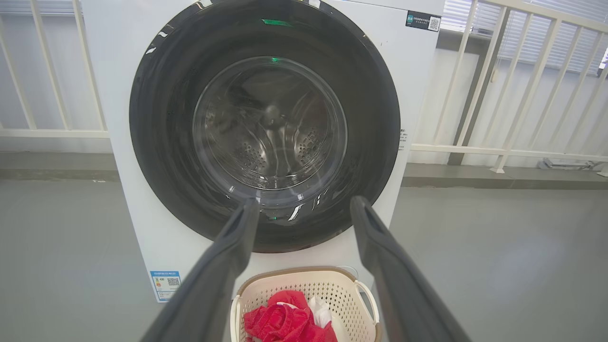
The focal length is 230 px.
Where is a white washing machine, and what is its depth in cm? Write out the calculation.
Location: (262, 90)
Edges: (113, 150), (408, 150)
Size in pixels = 408 − 113 = 295 px
Actual size ≈ 59.2 cm
Depth = focal length × actual size ÷ size in pixels = 230 × 59.2 ÷ 295 = 46.2 cm
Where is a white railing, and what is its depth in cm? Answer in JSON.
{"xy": [505, 151], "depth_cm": 159.0}
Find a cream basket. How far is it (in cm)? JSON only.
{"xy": [328, 283], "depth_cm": 61.3}
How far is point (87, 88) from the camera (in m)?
1.23
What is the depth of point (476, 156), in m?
1.73
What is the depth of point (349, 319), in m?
0.58
